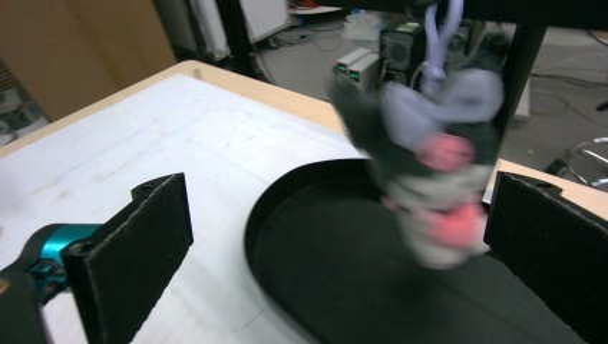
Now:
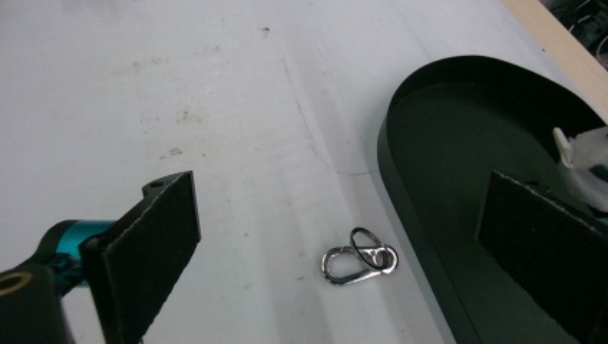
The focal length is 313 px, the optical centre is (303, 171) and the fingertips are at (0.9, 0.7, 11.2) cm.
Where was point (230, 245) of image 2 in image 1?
out of view
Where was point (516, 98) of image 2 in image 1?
[346, 179]
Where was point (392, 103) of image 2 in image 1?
[249, 234]
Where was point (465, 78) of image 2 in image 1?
[300, 186]
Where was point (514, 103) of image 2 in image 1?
[347, 184]
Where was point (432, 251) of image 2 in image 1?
out of view
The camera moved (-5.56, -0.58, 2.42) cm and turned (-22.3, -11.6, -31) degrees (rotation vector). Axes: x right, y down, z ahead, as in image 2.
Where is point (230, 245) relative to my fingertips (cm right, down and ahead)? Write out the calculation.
Same point in image 1: out of view, so can't triangulate
Estimated depth ≈ 20.0 cm
Right of the camera = (x − centre x) × depth / focal length = (230 − 303) × 20.0 / 313 = -4.7 cm
Down from the camera = (y − centre y) × depth / focal length = (245 − 171) × 20.0 / 313 = 4.7 cm
From the fingertips = (right, down, depth) − fingertips = (-4.7, 4.7, 20.0) − (0.9, 0.7, 11.2) = (-5.6, 4.0, 8.8) cm
Between the fingers? no
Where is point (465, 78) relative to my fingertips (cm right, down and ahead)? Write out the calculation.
Same point in image 1: (300, 186)
Lens distortion: small
With the camera's turn undone = (300, 186) rotated by (22.3, 11.6, 31) degrees = (390, 79)
Disparity in x = 390 − 465 = -75 px
Pixels from centre = 390 − 303 = 87 px
Depth = (focal length × move right − pixels from centre × move ahead) / disparity = (313 × (-5.56) − 87 × 2.42) / (-75) = (-1740.28 − 210.54) / (-75) = -1950.82 / (-75) = 26.0 cm
Right of the camera = (x − centre x) × depth / focal length = (465 − 303) × 26.0 / 313 = 13.5 cm
Down from the camera = (y − centre y) × depth / focal length = (78 − 171) × 26.0 / 313 = -7.7 cm
From the fingertips = (right, down, depth) − fingertips = (13.5, -7.7, 26.0) − (0.9, 0.7, 11.2) = (12.6, -8.4, 14.8) cm
Between the fingers? no
